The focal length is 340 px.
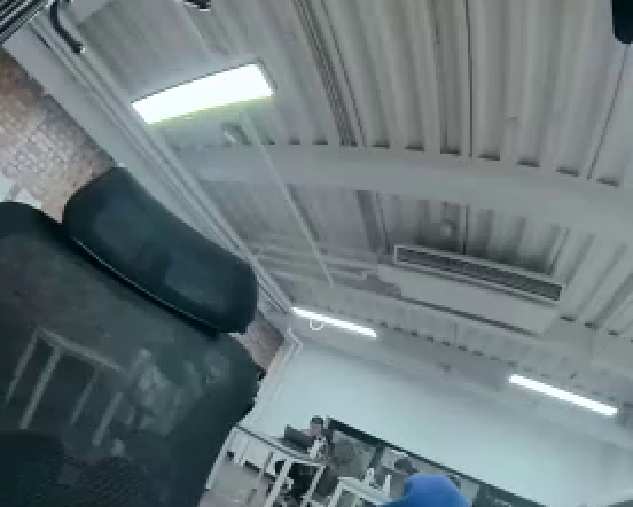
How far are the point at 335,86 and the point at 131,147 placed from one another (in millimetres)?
1860

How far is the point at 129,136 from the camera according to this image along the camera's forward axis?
2.92 meters

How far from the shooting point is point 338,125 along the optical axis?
279.6cm

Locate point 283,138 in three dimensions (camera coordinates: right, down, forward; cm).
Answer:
(-28.3, -101.6, 311.1)

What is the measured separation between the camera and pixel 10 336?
0.20 metres

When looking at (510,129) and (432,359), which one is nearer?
(510,129)

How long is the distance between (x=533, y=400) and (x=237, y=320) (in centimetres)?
464.3

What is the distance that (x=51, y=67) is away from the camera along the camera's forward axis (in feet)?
7.52

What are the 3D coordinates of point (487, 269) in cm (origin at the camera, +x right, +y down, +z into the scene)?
(154.8, 9.2, 302.5)

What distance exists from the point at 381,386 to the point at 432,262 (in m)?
1.81

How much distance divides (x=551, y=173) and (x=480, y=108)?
2.364 feet

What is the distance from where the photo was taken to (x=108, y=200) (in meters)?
0.28

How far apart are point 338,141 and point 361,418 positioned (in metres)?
3.02

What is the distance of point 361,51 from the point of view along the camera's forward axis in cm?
227.2

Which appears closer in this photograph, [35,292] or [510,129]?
[35,292]

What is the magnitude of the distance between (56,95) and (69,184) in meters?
0.73

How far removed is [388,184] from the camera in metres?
2.88

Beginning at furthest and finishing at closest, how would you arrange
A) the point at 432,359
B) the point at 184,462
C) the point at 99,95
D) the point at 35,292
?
the point at 432,359
the point at 99,95
the point at 184,462
the point at 35,292

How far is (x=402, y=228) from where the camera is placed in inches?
132.50

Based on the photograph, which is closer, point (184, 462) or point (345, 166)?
point (184, 462)

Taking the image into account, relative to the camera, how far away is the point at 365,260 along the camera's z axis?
12.532ft

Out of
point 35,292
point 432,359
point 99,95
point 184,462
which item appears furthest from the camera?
point 432,359

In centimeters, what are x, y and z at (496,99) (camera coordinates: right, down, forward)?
(116.8, -106.4, 220.0)
